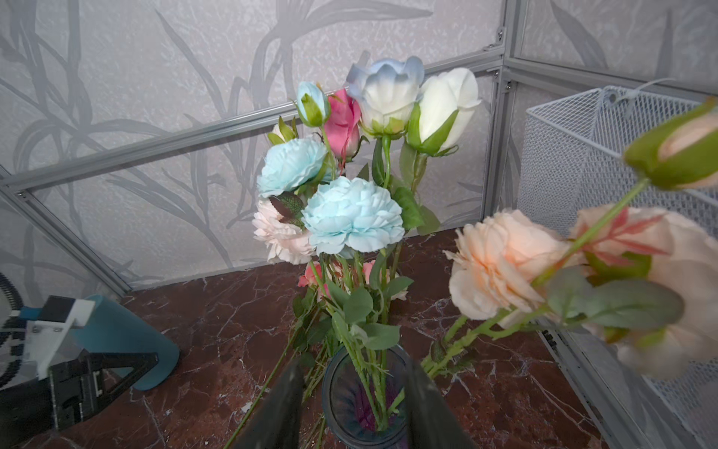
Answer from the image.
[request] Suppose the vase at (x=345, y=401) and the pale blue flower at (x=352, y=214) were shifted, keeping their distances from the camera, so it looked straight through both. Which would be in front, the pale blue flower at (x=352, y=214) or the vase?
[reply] the pale blue flower
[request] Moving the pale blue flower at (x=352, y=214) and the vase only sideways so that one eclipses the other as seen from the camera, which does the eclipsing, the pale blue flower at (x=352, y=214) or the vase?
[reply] the pale blue flower
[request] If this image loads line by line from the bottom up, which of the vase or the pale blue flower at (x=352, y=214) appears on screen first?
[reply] the vase
